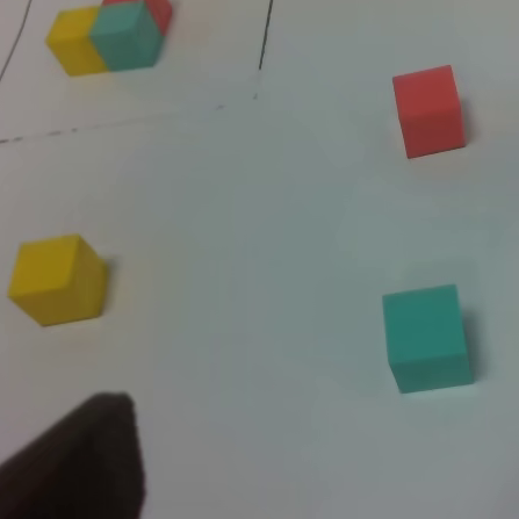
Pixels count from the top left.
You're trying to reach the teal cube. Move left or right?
Right.
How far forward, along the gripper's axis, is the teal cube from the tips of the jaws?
8.1 inches.
